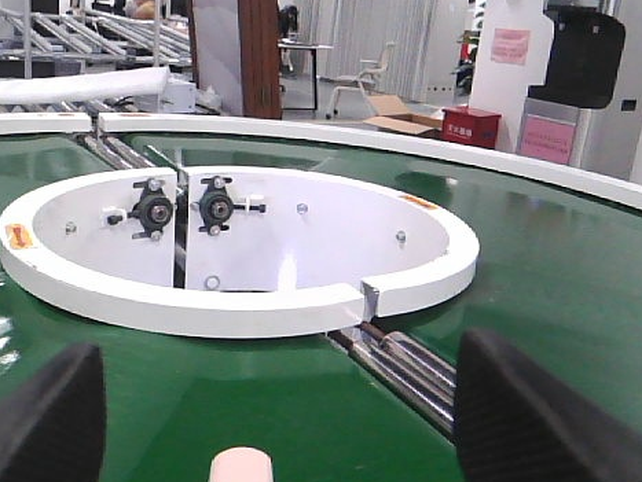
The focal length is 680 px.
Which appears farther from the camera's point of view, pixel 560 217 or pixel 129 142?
pixel 129 142

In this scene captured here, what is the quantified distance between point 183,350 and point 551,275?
1.811 feet

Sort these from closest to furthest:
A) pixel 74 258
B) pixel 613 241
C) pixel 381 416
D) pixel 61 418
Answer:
pixel 61 418, pixel 381 416, pixel 74 258, pixel 613 241

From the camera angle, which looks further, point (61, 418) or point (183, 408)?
point (183, 408)

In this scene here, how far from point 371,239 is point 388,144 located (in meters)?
0.614

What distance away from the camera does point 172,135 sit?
164.3cm

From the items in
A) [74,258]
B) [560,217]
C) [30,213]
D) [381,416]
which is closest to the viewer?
[381,416]

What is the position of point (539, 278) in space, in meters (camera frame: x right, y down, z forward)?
(0.296, 0.050, 0.951)

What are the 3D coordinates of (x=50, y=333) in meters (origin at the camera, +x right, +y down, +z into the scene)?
(-0.262, 0.089, 0.646)

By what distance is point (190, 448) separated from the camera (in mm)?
513

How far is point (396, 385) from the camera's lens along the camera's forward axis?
2.089 ft

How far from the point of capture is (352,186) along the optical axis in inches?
46.34

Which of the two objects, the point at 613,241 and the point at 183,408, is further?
the point at 613,241

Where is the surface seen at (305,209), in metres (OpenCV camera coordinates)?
(-0.027, -0.057, 1.205)

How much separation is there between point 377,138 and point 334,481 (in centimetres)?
131.0

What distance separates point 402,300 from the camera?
0.757 m

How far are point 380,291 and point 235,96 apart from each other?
160.5cm

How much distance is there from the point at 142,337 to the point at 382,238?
56.4cm

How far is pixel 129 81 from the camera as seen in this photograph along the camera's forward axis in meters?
1.975

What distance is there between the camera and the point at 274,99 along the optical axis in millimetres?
2202

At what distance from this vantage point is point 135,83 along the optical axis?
6.455 ft

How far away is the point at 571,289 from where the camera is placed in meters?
0.923

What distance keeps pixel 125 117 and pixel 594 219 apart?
1.045 metres
